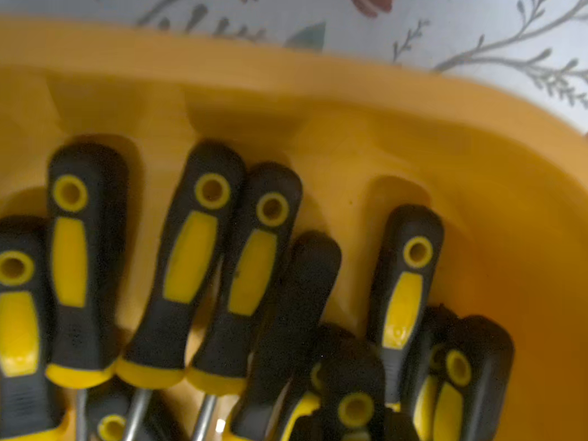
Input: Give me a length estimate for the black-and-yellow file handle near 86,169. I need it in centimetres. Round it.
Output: Around 6 cm.
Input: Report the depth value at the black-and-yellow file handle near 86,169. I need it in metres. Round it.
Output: Around 0.09 m.
